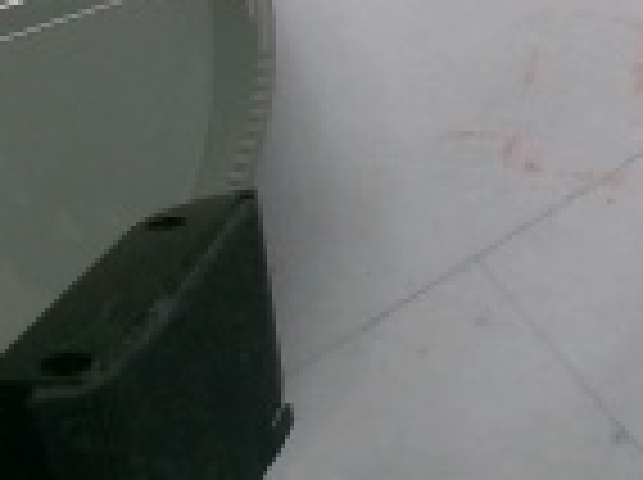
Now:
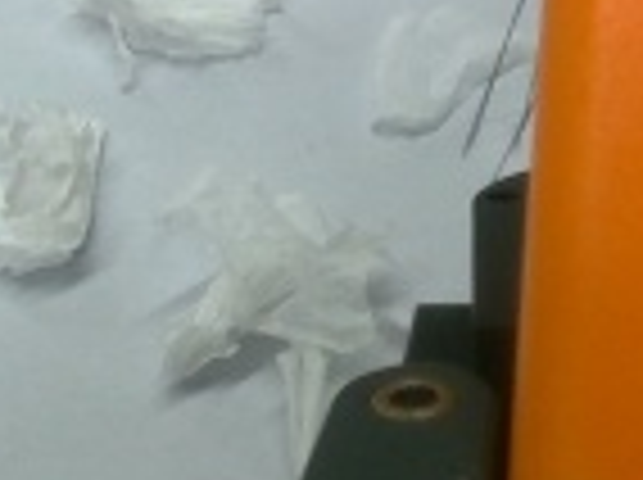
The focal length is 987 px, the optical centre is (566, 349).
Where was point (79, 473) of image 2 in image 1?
out of view
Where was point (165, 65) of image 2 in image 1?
out of view
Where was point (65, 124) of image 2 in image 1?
out of view
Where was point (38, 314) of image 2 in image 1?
out of view
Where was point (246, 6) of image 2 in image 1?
out of view
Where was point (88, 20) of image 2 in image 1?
out of view
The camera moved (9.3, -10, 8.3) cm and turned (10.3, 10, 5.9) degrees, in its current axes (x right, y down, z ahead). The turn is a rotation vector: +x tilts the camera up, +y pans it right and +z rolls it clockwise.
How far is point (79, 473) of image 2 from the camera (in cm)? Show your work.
Same point in image 1: out of view, so can't triangulate
Depth ~ 17.8 cm
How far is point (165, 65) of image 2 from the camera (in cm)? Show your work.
Same point in image 1: out of view, so can't triangulate
Depth ~ 25.1 cm
